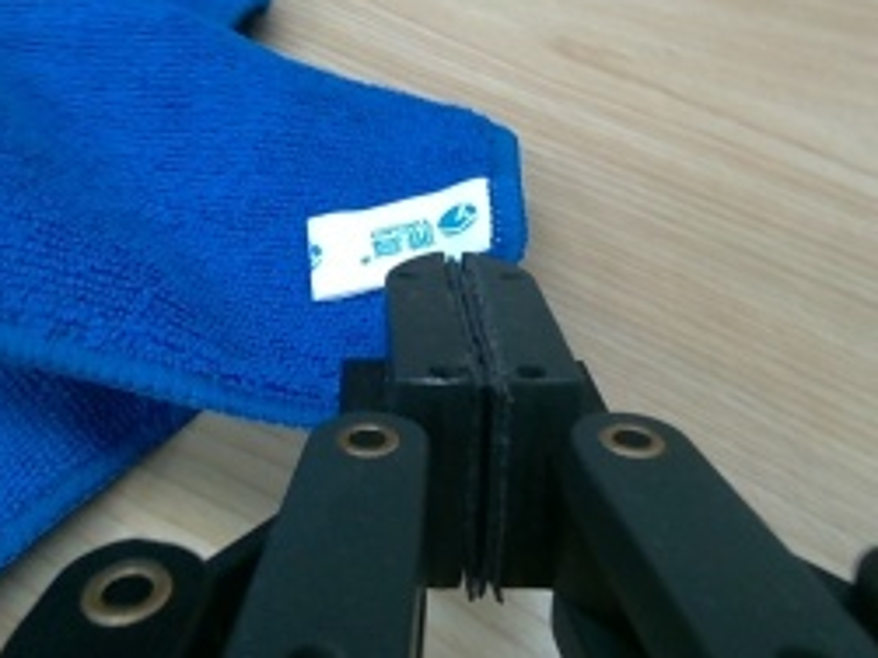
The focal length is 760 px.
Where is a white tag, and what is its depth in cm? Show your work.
Position in the image: (365, 243)
Edges: (312, 261), (492, 218)
Size in the image = √((492 − 312)² + (261 − 218)²) = 185 px
True size ≈ 3.2 cm
Depth = focal length × true size ÷ size in the image = 760 × 3.2 ÷ 185 = 13.1 cm
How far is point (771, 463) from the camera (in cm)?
13.2
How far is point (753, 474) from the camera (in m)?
0.131
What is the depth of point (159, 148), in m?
0.157
